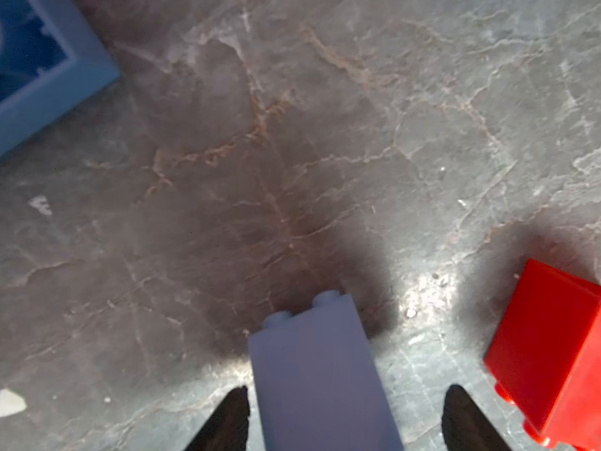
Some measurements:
From where the camera sits, does the spot at column 142, row 54 lie nearer than the spot at column 63, row 65?
A: Yes B: No
B
The spot at column 517, row 210 is how far from the camera?
A: 15.7 cm B: 32.7 cm C: 22.7 cm D: 10.9 cm
D
Straight-line distance, the spot at column 517, row 210 to the spot at column 294, row 269?
A: 7.4 cm B: 14.1 cm C: 26.8 cm
A
dist the spot at column 598, row 54 to the spot at column 63, row 65?
A: 25.8 cm B: 14.3 cm
B
depth from camera for the spot at column 433, row 357
A: 12.1 cm B: 7.3 cm
A
I want to know how far the spot at column 294, row 269 is from the camera.
A: 53.1 cm B: 11.4 cm C: 114.4 cm D: 24.6 cm
B
